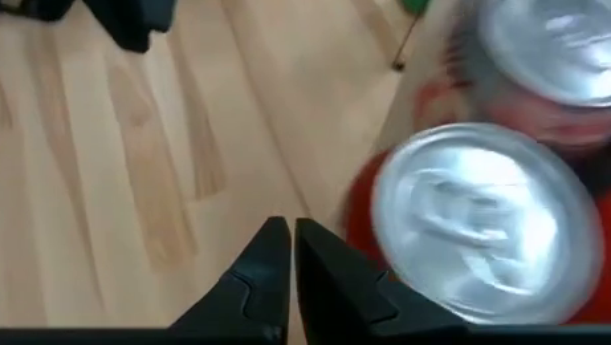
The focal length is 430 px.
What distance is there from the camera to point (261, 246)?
0.087 meters

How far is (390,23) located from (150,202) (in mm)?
320

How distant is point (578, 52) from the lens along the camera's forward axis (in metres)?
0.142

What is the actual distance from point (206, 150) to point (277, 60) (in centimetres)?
12.6

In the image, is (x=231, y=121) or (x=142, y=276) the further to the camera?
(x=231, y=121)

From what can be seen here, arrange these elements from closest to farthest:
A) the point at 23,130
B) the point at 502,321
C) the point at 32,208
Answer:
the point at 502,321, the point at 32,208, the point at 23,130

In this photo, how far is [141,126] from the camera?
1.336 feet

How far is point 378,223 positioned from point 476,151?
34mm

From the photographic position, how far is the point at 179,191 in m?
0.386

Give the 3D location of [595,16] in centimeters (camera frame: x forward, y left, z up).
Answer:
(14.7, -9.3, 5.0)

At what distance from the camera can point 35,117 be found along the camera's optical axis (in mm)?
399

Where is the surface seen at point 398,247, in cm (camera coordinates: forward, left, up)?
(11.3, -2.3, -1.9)

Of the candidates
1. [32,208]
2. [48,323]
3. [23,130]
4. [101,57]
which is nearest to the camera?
[48,323]

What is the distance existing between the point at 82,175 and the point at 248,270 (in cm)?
36.4

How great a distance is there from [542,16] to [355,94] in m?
0.302

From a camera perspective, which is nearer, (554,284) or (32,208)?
(554,284)

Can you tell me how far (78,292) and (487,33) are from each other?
1.143 ft

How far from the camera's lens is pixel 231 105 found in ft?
1.399

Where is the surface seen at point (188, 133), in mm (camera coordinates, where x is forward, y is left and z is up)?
(410, 114, 38)

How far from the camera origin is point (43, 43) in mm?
434

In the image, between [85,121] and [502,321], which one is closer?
[502,321]

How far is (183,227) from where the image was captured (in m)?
0.374

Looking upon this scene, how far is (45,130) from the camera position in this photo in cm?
39.5
